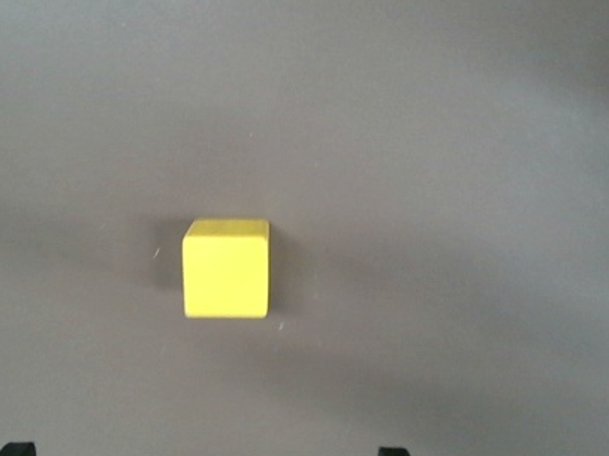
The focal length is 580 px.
Question: Taking 22 cm as the threshold, is the point at [9, 45] beyond it from the camera? (yes/no)
Answer: yes

Question: Please compute the straight-line distance between the point at [9, 45] and the point at [346, 193]. In cm, please. Number only.
Answer: 23.0

Question: The point at [301, 72] further away than the point at [539, 446]? (yes/no)
Answer: no

Question: depth from camera for the point at [478, 175]
In cm, please. Number only.
Answer: 37.8

Question: I want to know how far the point at [346, 193] is from the camera. In cm, please. Number only.
Answer: 37.7

Question: Compute the depth of the point at [98, 326] in camera coordinates. In cm, please. Number only.
Answer: 38.9

Question: What's the z-distance of the point at [2, 23] from the camera? In cm, please. Number only.
Answer: 34.2

Question: Estimate the distance that separates the point at [478, 175] and the point at [301, 72]. In cm, please. Number only.
Answer: 12.9

